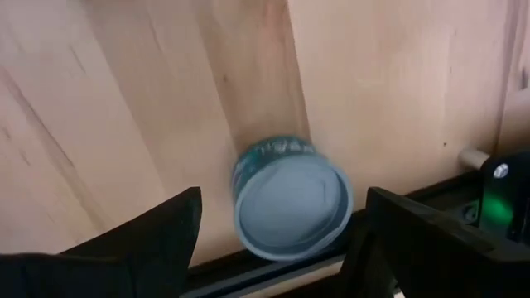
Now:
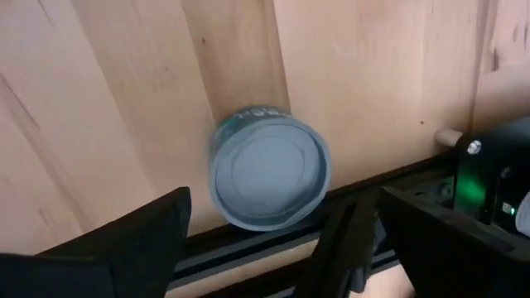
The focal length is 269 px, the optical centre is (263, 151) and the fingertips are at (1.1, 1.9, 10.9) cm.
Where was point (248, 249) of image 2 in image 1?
[268, 275]
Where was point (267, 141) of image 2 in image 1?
[288, 175]
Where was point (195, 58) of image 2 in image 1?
[216, 95]
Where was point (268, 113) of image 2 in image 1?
[290, 148]
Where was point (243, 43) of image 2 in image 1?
[263, 78]
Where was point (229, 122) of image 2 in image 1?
[251, 157]
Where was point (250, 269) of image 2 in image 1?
[270, 291]
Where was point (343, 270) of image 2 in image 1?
out of view
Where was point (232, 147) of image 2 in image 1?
[256, 184]
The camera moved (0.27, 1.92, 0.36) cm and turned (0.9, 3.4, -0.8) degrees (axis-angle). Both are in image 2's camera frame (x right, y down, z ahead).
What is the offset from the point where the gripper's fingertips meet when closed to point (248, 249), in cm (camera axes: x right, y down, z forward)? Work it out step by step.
Match in image 1: (268, 275)
Lens distortion: small
With the camera's turn undone = (268, 275) rotated by (-0.9, -3.4, 0.8) degrees = (250, 280)
Parallax in y = 280 - 249 = 31 px
Pixels from centre = 280 - 151 = 129 px
Depth = (focal length * move down - pixels from centre * move ahead) / parallax = (269 * 1.92 - 129 * 0.36) / 31 = (516.48 - 46.44) / 31 = 470.04 / 31 = 15.2 cm
Right of the camera = (x - centre x) * depth / focal length = (248 - 263) * 15.2 / 269 = -0.8 cm
Down from the camera = (y - centre y) * depth / focal length = (249 - 151) * 15.2 / 269 = 5.5 cm
Offset = (right, down, depth) - fingertips = (-0.8, 5.5, 15.2) - (1.1, 1.9, 10.9) = (-1.9, 3.6, 4.3) cm
Between the fingers? no
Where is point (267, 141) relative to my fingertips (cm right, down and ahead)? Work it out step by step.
Match in image 1: (288, 175)
Lens distortion: small
With the camera's turn undone = (288, 175) rotated by (-0.9, -3.4, 0.8) degrees = (272, 179)
Parallax in y = 179 - 141 = 38 px
Pixels from centre = 179 - 151 = 28 px
Depth = (focal length * move down - pixels from centre * move ahead) / parallax = (269 * 1.92 - 28 * 0.36) / 38 = (516.48 - 10.08) / 38 = 506.4 / 38 = 13.3 cm
Right of the camera = (x - centre x) * depth / focal length = (267 - 263) * 13.3 / 269 = 0.2 cm
Down from the camera = (y - centre y) * depth / focal length = (141 - 151) * 13.3 / 269 = -0.5 cm
Offset = (right, down, depth) - fingertips = (0.2, -0.5, 13.3) - (1.1, 1.9, 10.9) = (-0.9, -2.4, 2.4) cm
Between the fingers? no
